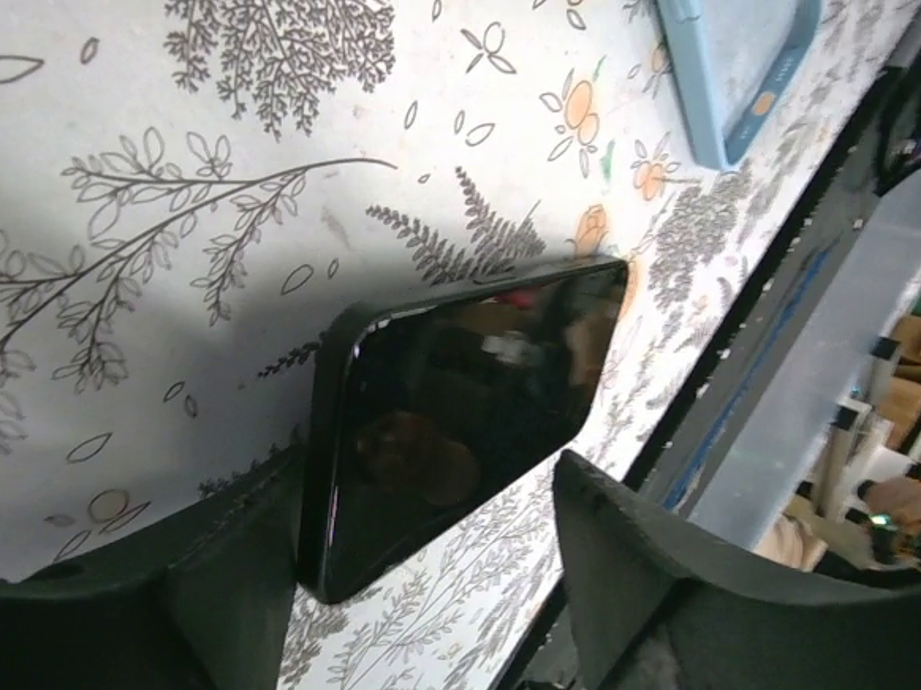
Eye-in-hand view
Is the gap between the fingertips and the phone located at <453, 386> smaller than 4.9 cm?
(A) Yes
(B) No

(A) Yes

